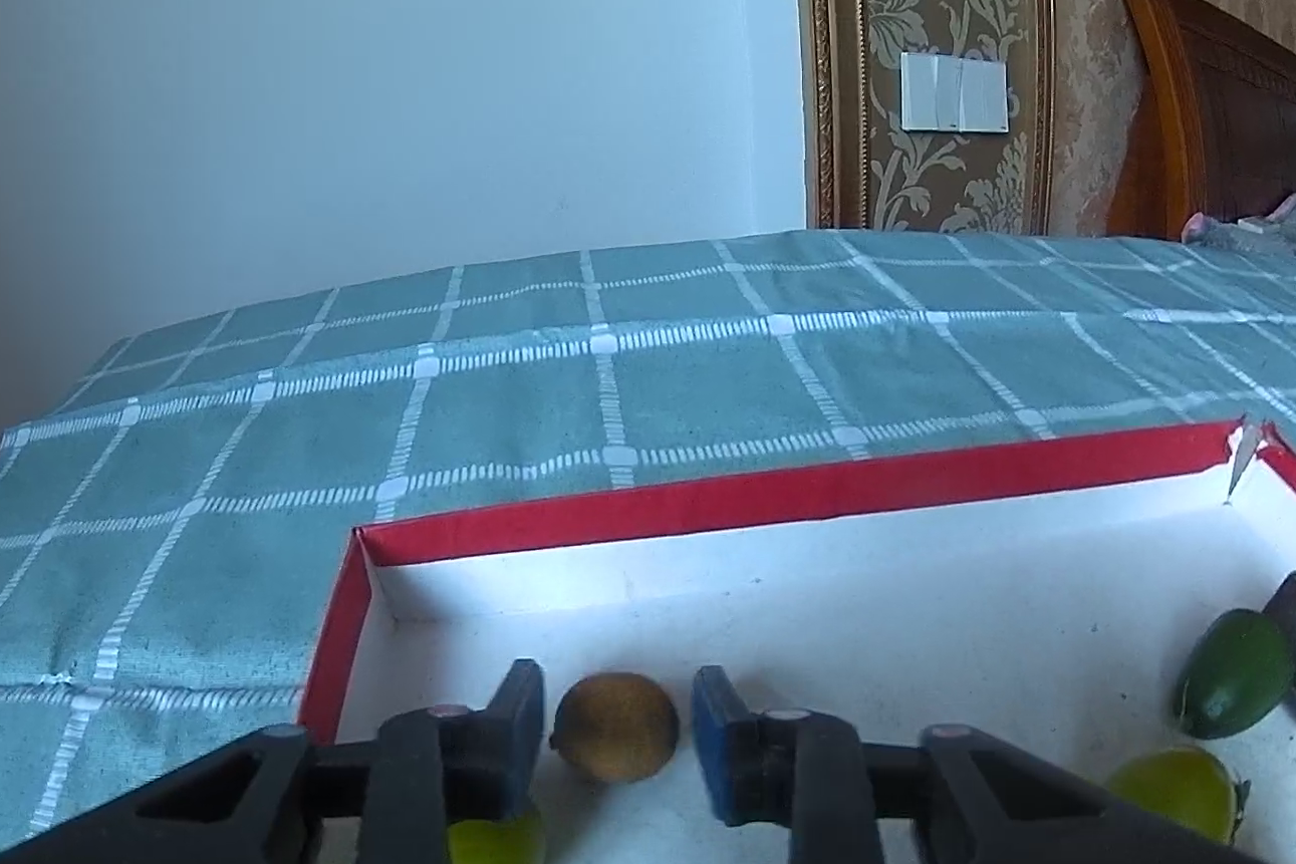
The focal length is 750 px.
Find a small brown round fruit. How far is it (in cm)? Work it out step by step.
Position in the image: (612, 722)
Edge pixels: (599, 779), (634, 673)
Apparent span = √((634 - 599)² + (779 - 673)²) = 112 px
Physical span ≈ 2.5 cm
Depth = focal length × physical span / apparent span = 750 × 2.5 / 112 = 16.7 cm
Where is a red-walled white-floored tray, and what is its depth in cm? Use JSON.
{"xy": [1031, 594], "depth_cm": 19.7}
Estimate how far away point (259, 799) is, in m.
0.074
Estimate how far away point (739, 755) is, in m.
0.102
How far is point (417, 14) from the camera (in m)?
0.561
